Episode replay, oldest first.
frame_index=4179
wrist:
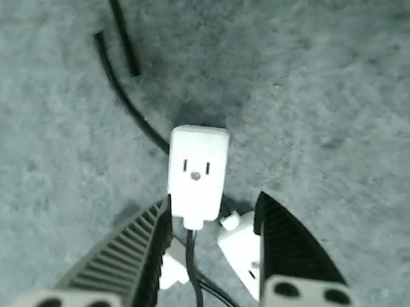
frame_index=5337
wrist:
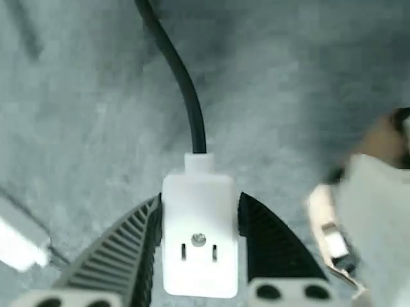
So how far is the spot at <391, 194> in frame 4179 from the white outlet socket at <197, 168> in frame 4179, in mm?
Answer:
about 111 millimetres
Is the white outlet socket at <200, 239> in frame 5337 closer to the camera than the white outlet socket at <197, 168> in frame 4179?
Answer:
yes
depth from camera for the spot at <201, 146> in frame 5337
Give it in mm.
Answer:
about 128 millimetres
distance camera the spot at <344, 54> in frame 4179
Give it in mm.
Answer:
about 143 millimetres
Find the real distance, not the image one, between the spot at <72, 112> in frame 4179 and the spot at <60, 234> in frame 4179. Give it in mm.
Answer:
about 101 millimetres
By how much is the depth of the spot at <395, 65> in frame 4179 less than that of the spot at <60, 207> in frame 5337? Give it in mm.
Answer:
73 millimetres
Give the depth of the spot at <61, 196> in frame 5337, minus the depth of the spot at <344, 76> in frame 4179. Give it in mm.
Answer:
63 millimetres
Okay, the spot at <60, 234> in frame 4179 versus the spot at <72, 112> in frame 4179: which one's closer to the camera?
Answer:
the spot at <72, 112> in frame 4179
